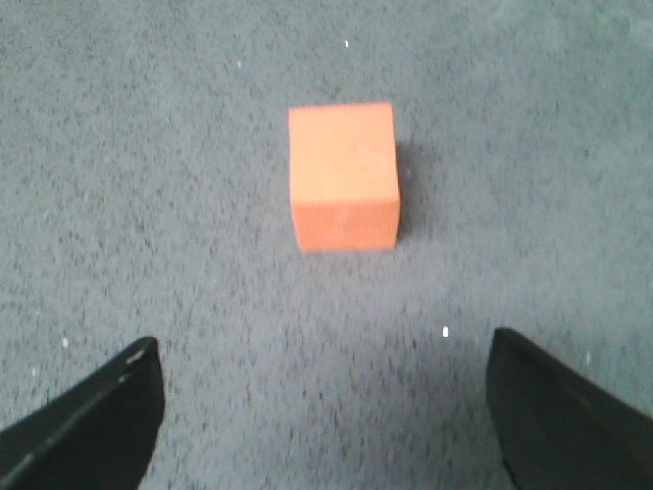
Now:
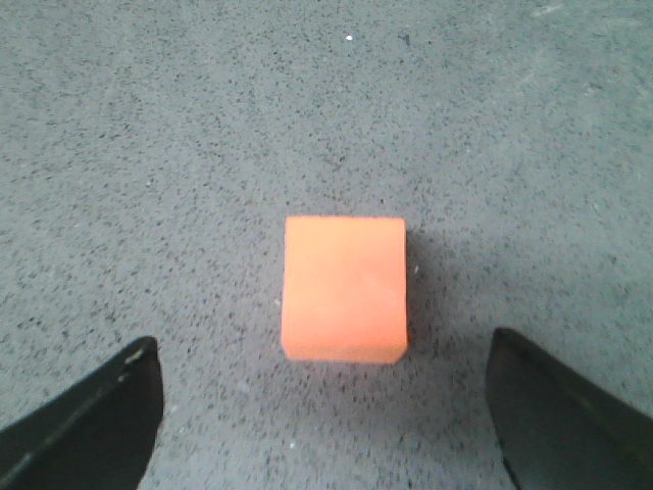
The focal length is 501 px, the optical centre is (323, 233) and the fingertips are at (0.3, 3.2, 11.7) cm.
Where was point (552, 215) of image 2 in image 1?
[528, 121]
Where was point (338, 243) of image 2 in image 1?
[335, 126]
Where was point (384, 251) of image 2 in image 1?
[375, 129]
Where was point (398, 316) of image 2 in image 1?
[391, 177]
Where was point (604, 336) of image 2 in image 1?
[582, 215]
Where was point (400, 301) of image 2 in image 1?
[391, 165]
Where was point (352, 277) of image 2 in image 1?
[349, 151]
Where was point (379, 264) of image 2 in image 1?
[371, 140]
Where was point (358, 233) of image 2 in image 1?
[352, 117]
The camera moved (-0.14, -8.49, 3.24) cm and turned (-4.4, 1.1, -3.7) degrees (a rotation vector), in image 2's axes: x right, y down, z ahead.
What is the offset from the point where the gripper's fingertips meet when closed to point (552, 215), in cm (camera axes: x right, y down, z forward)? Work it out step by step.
Match in image 1: (528, 121)
Lens distortion: small
Without the rotation = (528, 121) rotated by (4.4, -1.1, 3.7) degrees = (529, 94)
Shift in y = 94 - 215 = -121 px
Pixels from centre = 94 - 233 = -139 px
Depth = (focal length × move down - pixels from centre × move ahead) / shift = (501 × (-8.49) - (-139) × 3.24) / (-121) = (-4253.49 - (-450.36)) / (-121) = -3803.13 / (-121) = 31.4 cm
Right of the camera ≈ 14.2 cm
Down from the camera ≈ -1.1 cm
From the fingertips = (right, down, depth) - fingertips = (14.2, -1.1, 31.4) - (0.3, 3.2, 11.7) = (13.9, -4.3, 19.7) cm
Would closing now pinch that exact spot? no
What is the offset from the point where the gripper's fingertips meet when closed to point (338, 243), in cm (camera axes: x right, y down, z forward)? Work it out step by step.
Match in image 1: (335, 126)
Lens distortion: small
Without the rotation = (335, 126) rotated by (4.4, -1.1, 3.7) degrees = (334, 86)
Shift in y = 86 - 243 = -157 px
Pixels from centre = 86 - 233 = -147 px
Depth = (focal length × move down - pixels from centre × move ahead) / shift = (501 × (-8.49) - (-147) × 3.24) / (-157) = (-4253.49 - (-476.28)) / (-157) = -3777.21 / (-157) = 24.1 cm
Right of the camera = (x - centre x) × depth / focal length = (338 - 323) × 24.1 / 501 = 0.7 cm
Down from the camera = (y - centre y) × depth / focal length = (243 - 233) × 24.1 / 501 = 0.5 cm
From the fingertips = (right, down, depth) - fingertips = (0.7, 0.5, 24.1) - (0.3, 3.2, 11.7) = (0.4, -2.7, 12.4) cm
Would closing now pinch that exact spot? no
